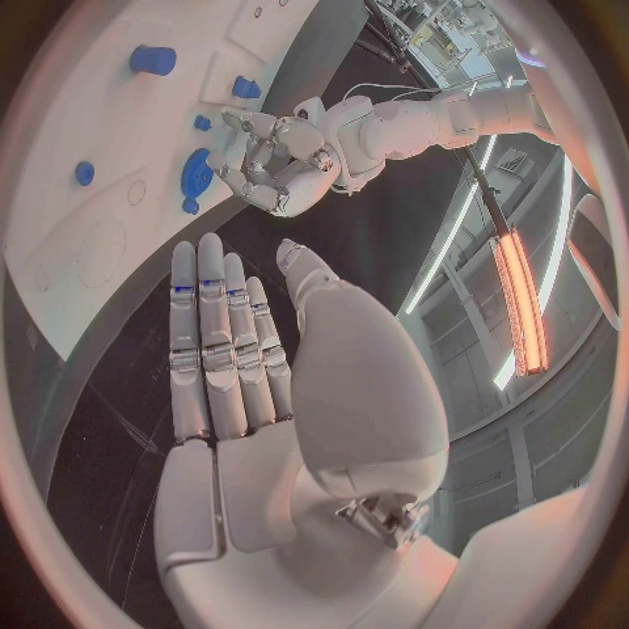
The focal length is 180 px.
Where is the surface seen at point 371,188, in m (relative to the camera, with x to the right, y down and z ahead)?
(0.355, -0.566, 0.860)

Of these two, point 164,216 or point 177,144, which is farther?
point 164,216

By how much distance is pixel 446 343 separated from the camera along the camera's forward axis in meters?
2.228

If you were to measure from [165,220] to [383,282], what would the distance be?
117.1 centimetres

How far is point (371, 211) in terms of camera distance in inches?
36.06

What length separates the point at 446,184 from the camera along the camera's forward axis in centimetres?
86.8

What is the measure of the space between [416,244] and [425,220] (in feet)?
0.482

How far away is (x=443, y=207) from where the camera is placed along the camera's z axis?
36.93 inches

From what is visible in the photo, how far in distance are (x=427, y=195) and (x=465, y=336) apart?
1.954 m

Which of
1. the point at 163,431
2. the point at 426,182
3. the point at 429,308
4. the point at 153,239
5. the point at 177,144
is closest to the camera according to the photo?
the point at 177,144

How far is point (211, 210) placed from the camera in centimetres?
31.0

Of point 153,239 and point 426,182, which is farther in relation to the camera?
point 426,182

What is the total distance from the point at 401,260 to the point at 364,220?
35.2cm

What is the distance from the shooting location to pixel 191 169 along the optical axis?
0.571ft

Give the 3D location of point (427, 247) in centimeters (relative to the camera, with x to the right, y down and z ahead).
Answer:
(83.6, -37.5, 103.6)

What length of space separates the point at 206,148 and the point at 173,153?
0.210 feet

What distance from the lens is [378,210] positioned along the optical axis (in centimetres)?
91.7

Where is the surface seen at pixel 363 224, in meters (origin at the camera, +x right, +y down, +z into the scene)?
(0.321, -0.415, 0.947)

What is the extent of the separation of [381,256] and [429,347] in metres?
2.052

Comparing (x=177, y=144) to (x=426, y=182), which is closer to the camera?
(x=177, y=144)

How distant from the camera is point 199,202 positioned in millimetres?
254

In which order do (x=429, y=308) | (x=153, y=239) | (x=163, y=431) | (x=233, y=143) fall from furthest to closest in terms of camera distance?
(x=429, y=308) → (x=163, y=431) → (x=233, y=143) → (x=153, y=239)

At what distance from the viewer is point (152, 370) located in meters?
0.528
